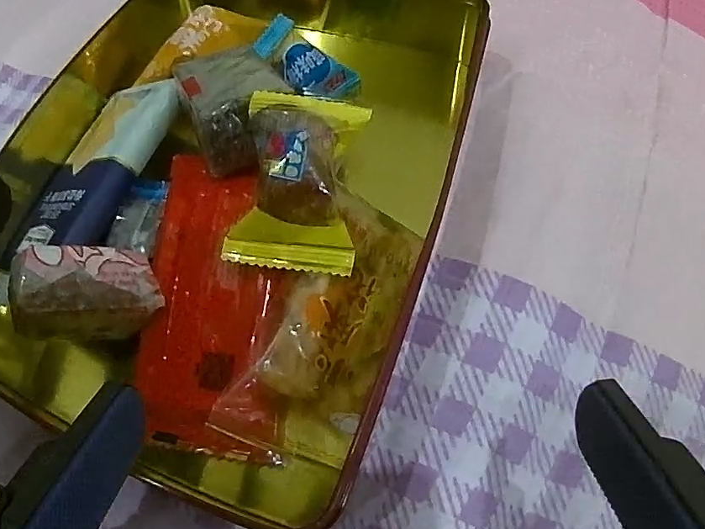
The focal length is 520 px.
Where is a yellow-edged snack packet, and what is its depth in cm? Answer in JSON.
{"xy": [297, 230], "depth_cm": 16.4}
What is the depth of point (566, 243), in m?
0.211
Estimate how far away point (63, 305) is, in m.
0.147
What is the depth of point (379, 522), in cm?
15.6
